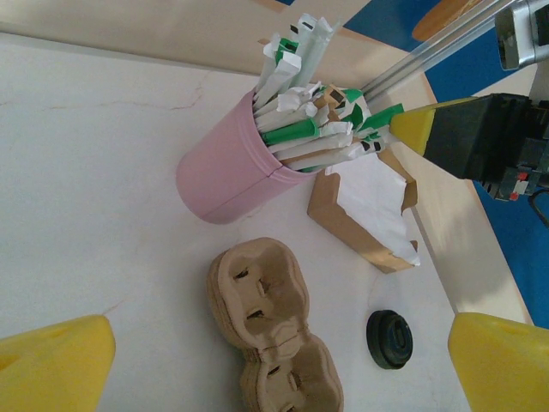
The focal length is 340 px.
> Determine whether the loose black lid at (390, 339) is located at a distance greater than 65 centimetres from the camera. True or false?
false
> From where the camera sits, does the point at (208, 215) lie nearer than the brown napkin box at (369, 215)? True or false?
true
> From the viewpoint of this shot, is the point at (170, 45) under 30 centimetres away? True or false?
false
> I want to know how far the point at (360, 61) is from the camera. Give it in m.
0.675 metres
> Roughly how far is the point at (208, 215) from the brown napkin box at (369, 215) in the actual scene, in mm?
309 millimetres
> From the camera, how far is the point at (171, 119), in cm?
42.8 centimetres
